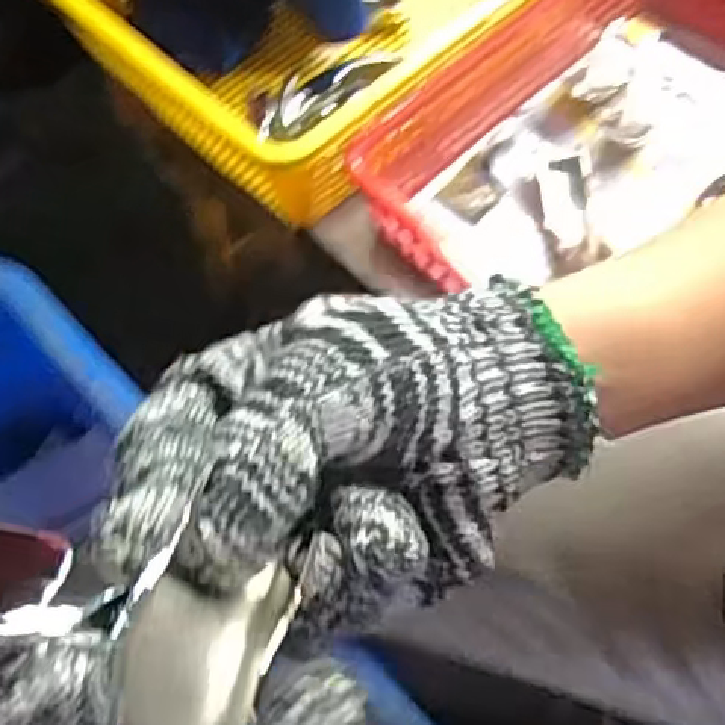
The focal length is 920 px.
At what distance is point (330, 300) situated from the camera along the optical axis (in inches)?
10.61

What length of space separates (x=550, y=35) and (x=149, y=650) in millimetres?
578

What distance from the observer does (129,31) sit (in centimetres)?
55.0

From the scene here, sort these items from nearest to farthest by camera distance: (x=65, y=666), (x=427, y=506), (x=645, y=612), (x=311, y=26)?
1. (x=65, y=666)
2. (x=427, y=506)
3. (x=645, y=612)
4. (x=311, y=26)

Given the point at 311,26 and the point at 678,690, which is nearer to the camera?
the point at 678,690

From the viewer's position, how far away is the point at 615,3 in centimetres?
69.4

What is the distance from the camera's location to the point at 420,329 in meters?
0.252

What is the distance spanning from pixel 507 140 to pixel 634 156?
0.296ft

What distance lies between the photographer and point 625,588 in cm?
38.5

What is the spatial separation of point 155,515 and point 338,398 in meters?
0.052

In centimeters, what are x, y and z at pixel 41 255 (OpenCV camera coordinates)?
(-47.0, -16.0, 133.6)

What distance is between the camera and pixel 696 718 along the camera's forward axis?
1.320 feet

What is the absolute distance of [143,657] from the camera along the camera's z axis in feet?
0.633

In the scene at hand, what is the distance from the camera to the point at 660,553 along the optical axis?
1.268 ft

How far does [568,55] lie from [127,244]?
0.823 meters

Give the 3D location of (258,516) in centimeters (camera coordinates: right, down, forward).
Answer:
(-2.4, 3.4, 21.4)

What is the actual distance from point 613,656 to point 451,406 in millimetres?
196

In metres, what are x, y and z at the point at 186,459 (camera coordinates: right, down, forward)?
(-0.045, 0.024, 0.239)

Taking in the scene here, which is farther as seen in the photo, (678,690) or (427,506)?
(678,690)

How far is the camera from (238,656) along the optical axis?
20.9cm

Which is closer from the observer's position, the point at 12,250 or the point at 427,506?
the point at 427,506

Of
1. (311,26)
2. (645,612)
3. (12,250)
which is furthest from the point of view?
(12,250)

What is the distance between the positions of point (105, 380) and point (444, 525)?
9.88 inches
